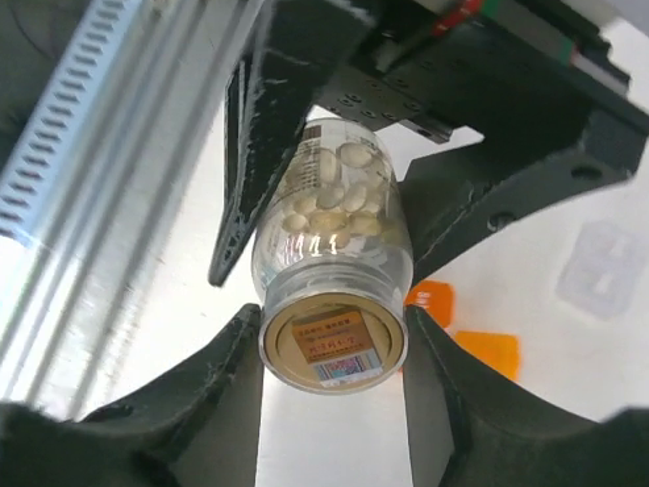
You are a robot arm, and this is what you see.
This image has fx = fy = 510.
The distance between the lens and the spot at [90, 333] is 33.3 cm.
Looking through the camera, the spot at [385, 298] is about 12.9 cm away.
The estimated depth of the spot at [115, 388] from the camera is 32.1 cm.
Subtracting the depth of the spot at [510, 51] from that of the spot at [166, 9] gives 29.2 cm.
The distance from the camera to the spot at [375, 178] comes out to 16.5 cm.
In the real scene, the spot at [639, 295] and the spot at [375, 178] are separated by 27.3 cm, point to point.
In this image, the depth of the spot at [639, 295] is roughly 34.2 cm.
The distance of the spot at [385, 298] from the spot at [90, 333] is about 26.8 cm.
